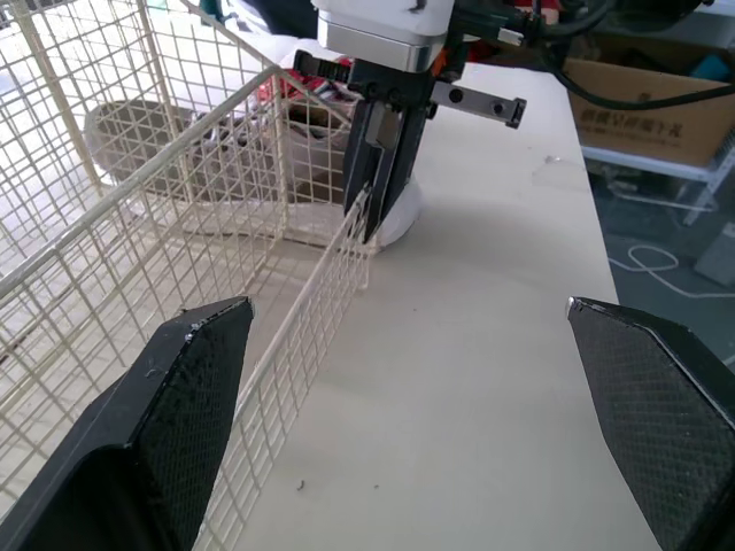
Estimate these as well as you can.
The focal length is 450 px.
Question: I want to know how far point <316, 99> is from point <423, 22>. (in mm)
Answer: 120

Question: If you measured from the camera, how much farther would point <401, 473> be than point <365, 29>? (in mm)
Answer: 56

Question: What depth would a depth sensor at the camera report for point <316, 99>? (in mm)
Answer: 276

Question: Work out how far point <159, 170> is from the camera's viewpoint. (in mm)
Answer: 177

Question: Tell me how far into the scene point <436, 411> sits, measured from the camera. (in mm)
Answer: 258

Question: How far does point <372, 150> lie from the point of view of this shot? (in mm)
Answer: 243

